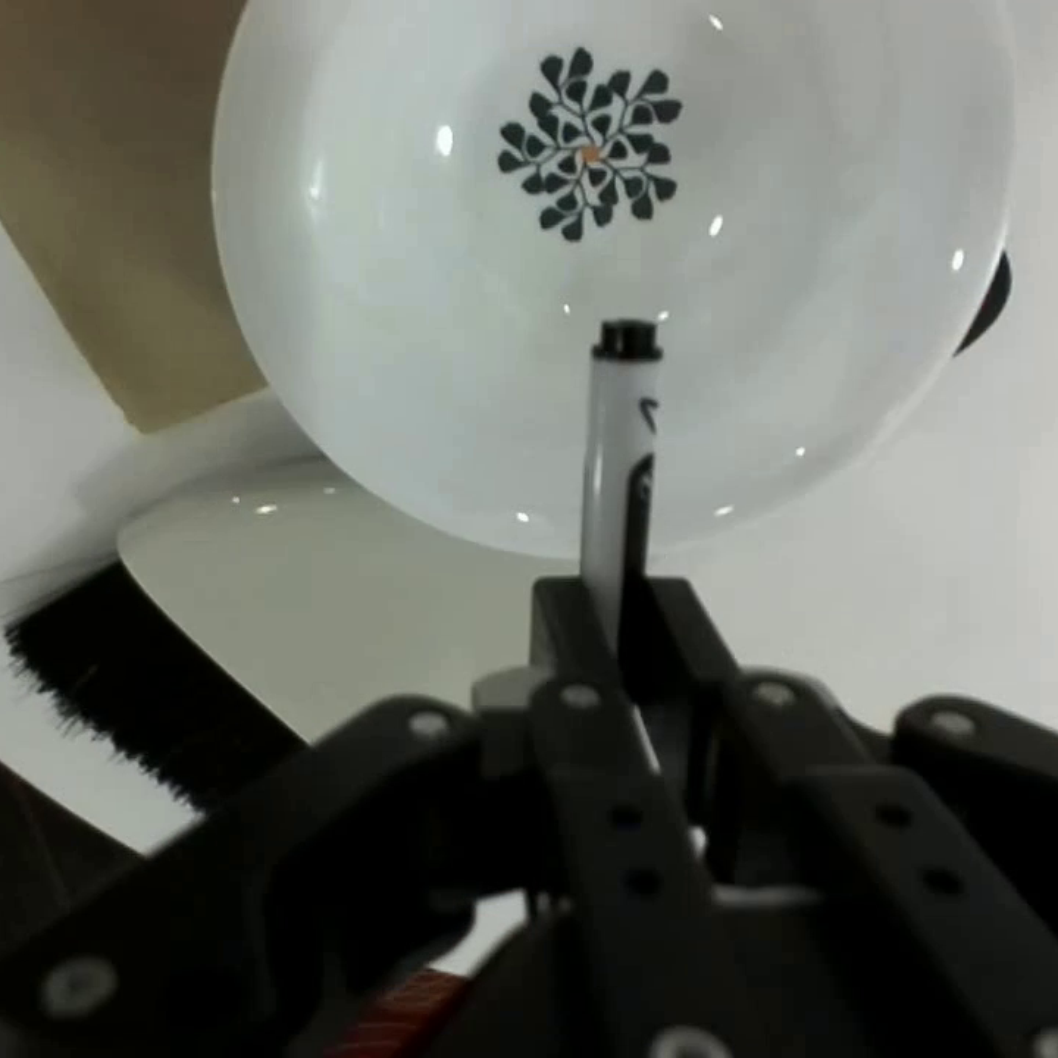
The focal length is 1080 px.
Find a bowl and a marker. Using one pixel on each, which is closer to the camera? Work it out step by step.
Bowl: pixel (519, 171), depth ~ 24.8 cm
Marker: pixel (623, 362), depth ~ 16.6 cm
Comparison: 16.6 < 24.8
Closer to the camera: marker
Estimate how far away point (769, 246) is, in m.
0.24
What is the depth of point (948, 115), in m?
0.20
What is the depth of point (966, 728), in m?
0.12
